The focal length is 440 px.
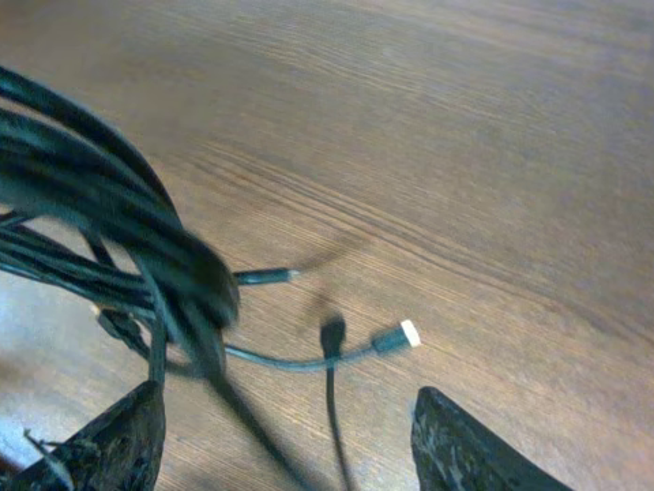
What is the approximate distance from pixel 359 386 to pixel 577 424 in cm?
17.5

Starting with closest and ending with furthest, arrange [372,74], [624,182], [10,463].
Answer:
[10,463]
[624,182]
[372,74]

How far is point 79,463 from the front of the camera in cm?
5.8

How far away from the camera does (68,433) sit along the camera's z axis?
369 millimetres

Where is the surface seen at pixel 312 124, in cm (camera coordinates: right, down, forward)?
(-1.6, -12.9, 47.4)

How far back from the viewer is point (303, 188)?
44.8cm

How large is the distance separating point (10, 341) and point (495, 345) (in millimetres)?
446

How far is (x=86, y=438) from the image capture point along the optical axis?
2.52 inches

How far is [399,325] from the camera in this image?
399 mm

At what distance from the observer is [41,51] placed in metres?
0.52

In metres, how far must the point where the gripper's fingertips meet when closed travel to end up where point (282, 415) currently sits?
0.30

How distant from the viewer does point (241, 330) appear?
398 millimetres

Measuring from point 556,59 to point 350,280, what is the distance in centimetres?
33.7

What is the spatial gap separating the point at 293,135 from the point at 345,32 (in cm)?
15.3

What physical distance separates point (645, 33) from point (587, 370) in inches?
14.94

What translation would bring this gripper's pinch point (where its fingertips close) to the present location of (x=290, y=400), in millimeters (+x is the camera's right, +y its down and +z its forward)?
(-24, 98, 283)

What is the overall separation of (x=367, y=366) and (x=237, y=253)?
0.524 feet

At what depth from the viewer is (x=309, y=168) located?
17.96 inches

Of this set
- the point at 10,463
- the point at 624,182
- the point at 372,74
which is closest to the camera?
the point at 10,463

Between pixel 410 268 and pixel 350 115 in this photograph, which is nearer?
pixel 410 268

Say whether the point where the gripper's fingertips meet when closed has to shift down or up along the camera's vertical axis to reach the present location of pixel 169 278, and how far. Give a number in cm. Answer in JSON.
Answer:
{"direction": "up", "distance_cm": 2.7}

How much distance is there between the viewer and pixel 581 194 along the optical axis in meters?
0.44

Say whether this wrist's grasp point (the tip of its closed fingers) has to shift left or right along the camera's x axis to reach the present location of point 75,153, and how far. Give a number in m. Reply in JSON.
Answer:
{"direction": "left", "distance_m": 0.045}

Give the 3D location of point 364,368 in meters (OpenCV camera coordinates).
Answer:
(0.032, 0.106, 0.386)

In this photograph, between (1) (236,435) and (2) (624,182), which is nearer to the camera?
(1) (236,435)

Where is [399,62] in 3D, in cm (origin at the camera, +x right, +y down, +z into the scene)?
(8.1, -20.5, 50.1)
